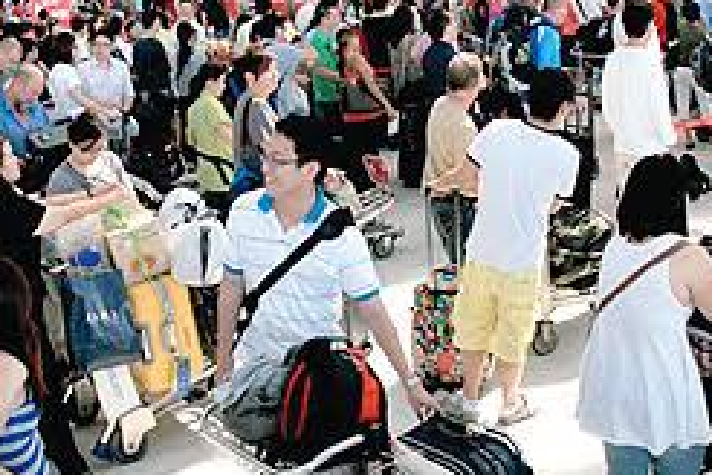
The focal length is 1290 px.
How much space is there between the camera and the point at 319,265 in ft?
14.3

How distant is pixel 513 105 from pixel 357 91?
11.3ft

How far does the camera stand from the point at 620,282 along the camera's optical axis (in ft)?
14.8

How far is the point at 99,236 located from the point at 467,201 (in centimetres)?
236

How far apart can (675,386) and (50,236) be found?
124 inches

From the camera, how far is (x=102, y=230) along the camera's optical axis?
615cm

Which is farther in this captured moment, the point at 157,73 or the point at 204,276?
the point at 157,73

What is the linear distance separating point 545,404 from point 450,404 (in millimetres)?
519

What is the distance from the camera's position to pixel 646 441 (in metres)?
4.59

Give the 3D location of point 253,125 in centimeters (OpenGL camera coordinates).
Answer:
(-59, 64, -740)

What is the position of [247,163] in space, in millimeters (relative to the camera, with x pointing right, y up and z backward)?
(-617, 422, -7346)

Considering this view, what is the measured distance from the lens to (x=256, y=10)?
13.5 metres

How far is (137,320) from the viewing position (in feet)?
20.2

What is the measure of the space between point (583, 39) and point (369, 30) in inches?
118

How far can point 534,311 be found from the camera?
233 inches

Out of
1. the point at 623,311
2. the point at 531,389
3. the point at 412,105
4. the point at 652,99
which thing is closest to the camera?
the point at 623,311

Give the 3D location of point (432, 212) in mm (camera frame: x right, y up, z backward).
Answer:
(470, 153, -7917)

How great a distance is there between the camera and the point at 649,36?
8.09 m

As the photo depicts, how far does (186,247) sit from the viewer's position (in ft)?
19.8

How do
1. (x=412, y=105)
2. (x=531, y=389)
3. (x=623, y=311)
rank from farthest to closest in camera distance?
(x=412, y=105), (x=531, y=389), (x=623, y=311)

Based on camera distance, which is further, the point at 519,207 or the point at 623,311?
the point at 519,207

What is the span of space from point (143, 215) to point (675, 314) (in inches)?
112

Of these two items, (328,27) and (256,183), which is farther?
(328,27)
